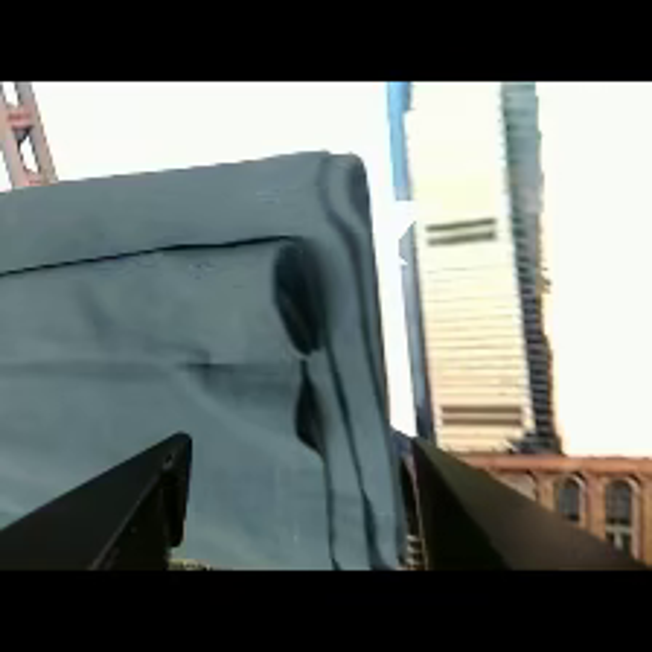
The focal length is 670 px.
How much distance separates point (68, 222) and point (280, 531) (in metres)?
0.152

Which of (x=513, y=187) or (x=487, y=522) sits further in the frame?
(x=513, y=187)

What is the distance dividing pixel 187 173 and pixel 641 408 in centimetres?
16.7

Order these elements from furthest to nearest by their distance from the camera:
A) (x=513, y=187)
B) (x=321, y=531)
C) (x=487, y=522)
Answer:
(x=321, y=531)
(x=513, y=187)
(x=487, y=522)

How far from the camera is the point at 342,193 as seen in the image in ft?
0.702

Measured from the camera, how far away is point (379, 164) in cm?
21.0

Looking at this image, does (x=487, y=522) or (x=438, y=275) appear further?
(x=438, y=275)

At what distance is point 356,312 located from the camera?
22.9cm

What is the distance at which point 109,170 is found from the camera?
24.8 cm

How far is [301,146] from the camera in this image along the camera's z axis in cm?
21.7

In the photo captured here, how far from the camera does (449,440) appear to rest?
238mm

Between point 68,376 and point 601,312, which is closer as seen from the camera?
point 601,312

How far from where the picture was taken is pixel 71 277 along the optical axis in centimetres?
26.6

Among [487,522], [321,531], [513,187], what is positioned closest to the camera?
[487,522]

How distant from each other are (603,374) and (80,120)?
7.90 inches

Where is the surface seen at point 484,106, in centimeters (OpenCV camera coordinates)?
(5.8, -7.4, 19.2)

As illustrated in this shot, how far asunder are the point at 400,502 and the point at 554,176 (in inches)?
5.09

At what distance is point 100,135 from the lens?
9.59 inches

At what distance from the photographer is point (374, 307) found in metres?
0.226

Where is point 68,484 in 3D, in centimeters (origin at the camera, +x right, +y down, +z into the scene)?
(-10.3, 5.9, 32.1)

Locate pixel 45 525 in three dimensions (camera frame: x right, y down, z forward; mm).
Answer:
(-40, 28, 113)

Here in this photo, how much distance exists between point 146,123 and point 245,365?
9.3 centimetres

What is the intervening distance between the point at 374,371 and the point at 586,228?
3.21 inches
